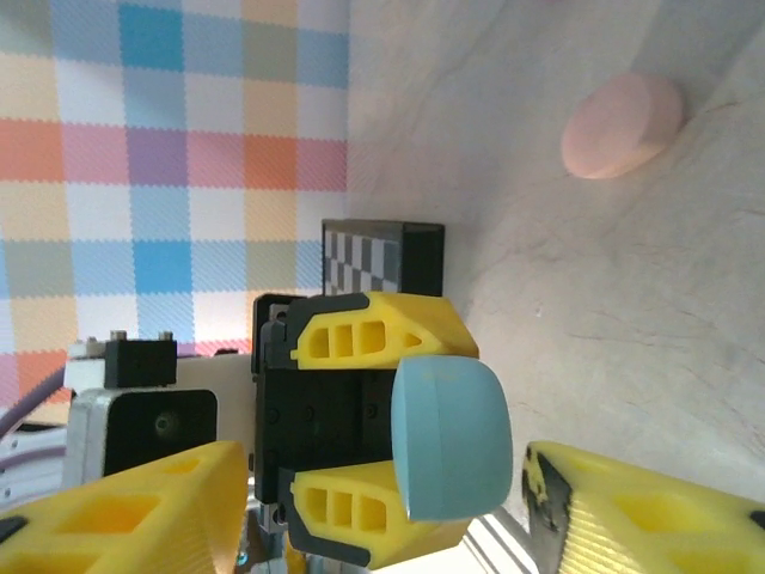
My fingers vs the pink oval case at pixel (622, 123): how far apart, left to right?
a) 11.2 centimetres right
b) 11.2 centimetres left

a)

Is the pink oval case at pixel (622, 123) higher or lower than the gripper's aim point in the wrist camera, and by what distance?
a) 4.5 centimetres down
b) 4.5 centimetres up

b)

How far forward along the tool axis does the pink oval case at pixel (622, 123) sit relative to the gripper's fingertips?
a) 2.5 centimetres
b) 8.6 centimetres
c) 4.6 centimetres
d) 16.2 centimetres

d)

